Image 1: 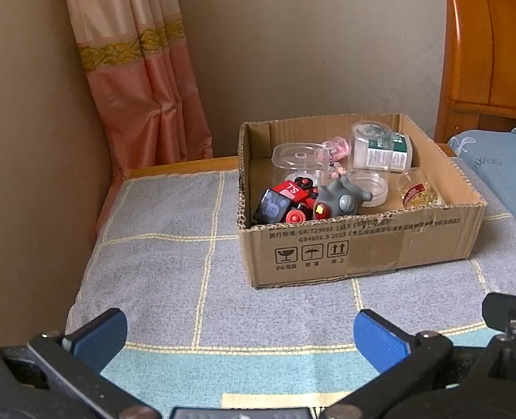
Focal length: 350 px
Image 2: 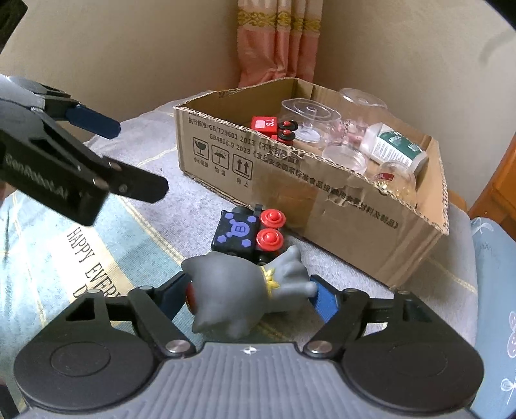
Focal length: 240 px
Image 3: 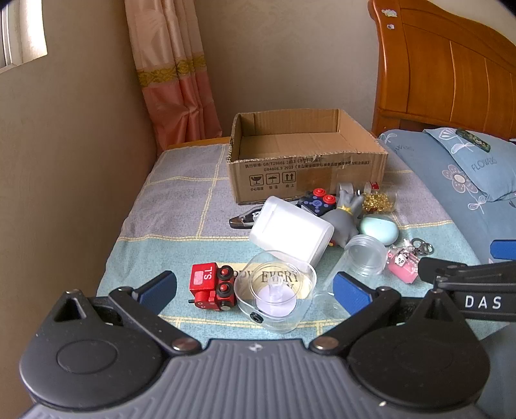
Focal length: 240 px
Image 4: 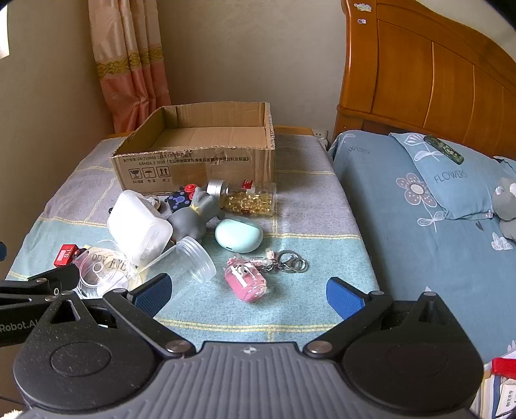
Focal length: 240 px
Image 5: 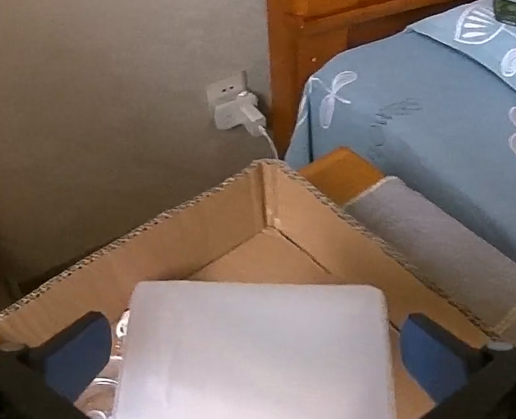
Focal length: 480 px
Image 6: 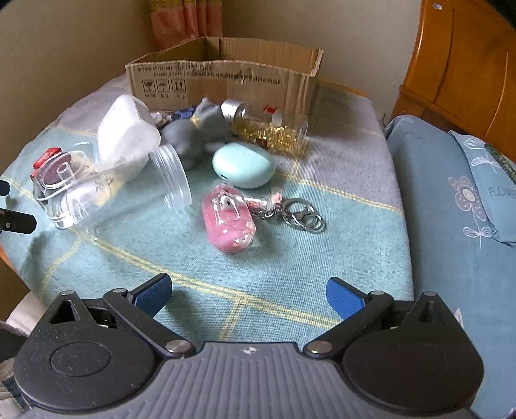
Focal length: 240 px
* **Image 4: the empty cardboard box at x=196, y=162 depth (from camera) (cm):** 32.8
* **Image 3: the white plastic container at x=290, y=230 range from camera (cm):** 26.6
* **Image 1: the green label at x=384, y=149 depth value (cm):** 44.7
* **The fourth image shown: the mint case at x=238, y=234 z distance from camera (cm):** 28.6
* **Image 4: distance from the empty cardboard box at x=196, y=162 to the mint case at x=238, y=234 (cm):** 12.4
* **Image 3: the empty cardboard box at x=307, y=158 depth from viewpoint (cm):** 33.1
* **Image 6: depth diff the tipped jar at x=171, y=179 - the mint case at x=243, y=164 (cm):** -4.3
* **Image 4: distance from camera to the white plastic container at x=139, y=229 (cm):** 24.8
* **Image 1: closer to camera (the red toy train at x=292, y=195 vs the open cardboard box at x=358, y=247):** open cardboard box
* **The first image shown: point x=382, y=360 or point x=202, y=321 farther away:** point x=202, y=321
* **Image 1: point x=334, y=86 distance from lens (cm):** 99.0
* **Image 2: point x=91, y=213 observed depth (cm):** 7.9
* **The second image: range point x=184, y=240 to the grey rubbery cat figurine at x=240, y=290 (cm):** 9.6
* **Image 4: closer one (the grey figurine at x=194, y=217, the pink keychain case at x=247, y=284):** pink keychain case
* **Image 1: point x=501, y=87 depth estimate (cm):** 73.6
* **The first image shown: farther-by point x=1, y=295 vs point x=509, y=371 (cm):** 37.6
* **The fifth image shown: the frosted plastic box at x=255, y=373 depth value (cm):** 12.2
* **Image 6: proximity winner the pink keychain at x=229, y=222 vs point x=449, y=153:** pink keychain at x=229, y=222
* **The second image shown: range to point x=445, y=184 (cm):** 16.1
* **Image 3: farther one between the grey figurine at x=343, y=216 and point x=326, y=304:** grey figurine at x=343, y=216
